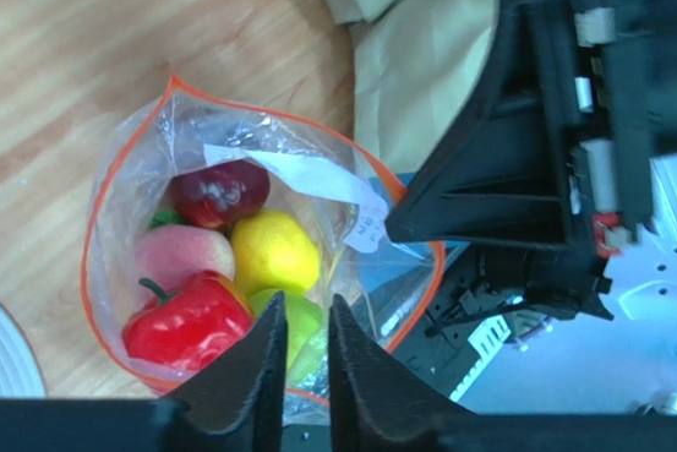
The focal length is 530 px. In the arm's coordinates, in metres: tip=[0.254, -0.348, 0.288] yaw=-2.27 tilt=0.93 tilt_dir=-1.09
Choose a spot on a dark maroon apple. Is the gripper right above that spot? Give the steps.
Dark maroon apple: pixel (222, 191)
Spot straight below the gripper: (166, 254)
Offset right in the image ≈ 0.035 m
Offset up in the image ≈ 0.040 m
Image right, in the arm's axes = (cos(yaw), sin(yaw)) = (cos(-2.27), sin(-2.27)) = (-0.644, -0.765)
Image up, in the arm's axes = (-sin(yaw), cos(yaw)) = (0.765, -0.644)
Move = offset right * image right + offset up * image up = 0.035 * (-0.644, -0.765) + 0.040 * (0.765, -0.644) = (0.008, -0.053) m
Goal = tip + move = (0.254, -0.348) + (0.008, -0.053) = (0.262, -0.401) m
Length of the move = sqrt(0.008^2 + (-0.053)^2) = 0.054 m
Lined up (within 0.02 m)? 0.054 >= 0.02, so no
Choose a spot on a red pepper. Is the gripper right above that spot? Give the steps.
Red pepper: pixel (189, 323)
Spot straight below the gripper: (166, 254)
Offset right in the image ≈ 0.001 m
Offset up in the image ≈ -0.032 m
Image right, in the arm's axes = (cos(yaw), sin(yaw)) = (cos(-2.27), sin(-2.27)) = (-0.644, -0.765)
Image up, in the arm's axes = (-sin(yaw), cos(yaw)) = (0.765, -0.644)
Move = offset right * image right + offset up * image up = 0.001 * (-0.644, -0.765) + (-0.032) * (0.765, -0.644) = (-0.025, 0.020) m
Goal = tip + move = (0.254, -0.348) + (-0.025, 0.020) = (0.229, -0.328) m
Length of the move = sqrt((-0.025)^2 + 0.020^2) = 0.032 m
Lined up (within 0.02 m)? 0.032 >= 0.02, so no
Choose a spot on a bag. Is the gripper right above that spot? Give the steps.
Bag: pixel (316, 163)
Spot straight below the gripper: (166, 254)
Offset right in the image ≈ 0.052 m
Offset up in the image ≈ 0.050 m
Image right, in the arm's axes = (cos(yaw), sin(yaw)) = (cos(-2.27), sin(-2.27)) = (-0.644, -0.765)
Image up, in the arm's axes = (-sin(yaw), cos(yaw)) = (0.765, -0.644)
Move = offset right * image right + offset up * image up = 0.052 * (-0.644, -0.765) + 0.050 * (0.765, -0.644) = (0.005, -0.072) m
Goal = tip + move = (0.254, -0.348) + (0.005, -0.072) = (0.259, -0.420) m
Length of the move = sqrt(0.005^2 + (-0.072)^2) = 0.072 m
Lined up (within 0.02 m)? 0.072 >= 0.02, so no
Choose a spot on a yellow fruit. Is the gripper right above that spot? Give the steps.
Yellow fruit: pixel (272, 246)
Spot straight below the gripper: (166, 254)
Offset right in the image ≈ 0.073 m
Offset up in the image ≈ 0.004 m
Image right, in the arm's axes = (cos(yaw), sin(yaw)) = (cos(-2.27), sin(-2.27)) = (-0.644, -0.765)
Image up, in the arm's axes = (-sin(yaw), cos(yaw)) = (0.765, -0.644)
Move = offset right * image right + offset up * image up = 0.073 * (-0.644, -0.765) + 0.004 * (0.765, -0.644) = (-0.044, -0.058) m
Goal = tip + move = (0.254, -0.348) + (-0.044, -0.058) = (0.210, -0.406) m
Length of the move = sqrt((-0.044)^2 + (-0.058)^2) = 0.073 m
Lined up (within 0.02 m)? 0.073 >= 0.02, so no
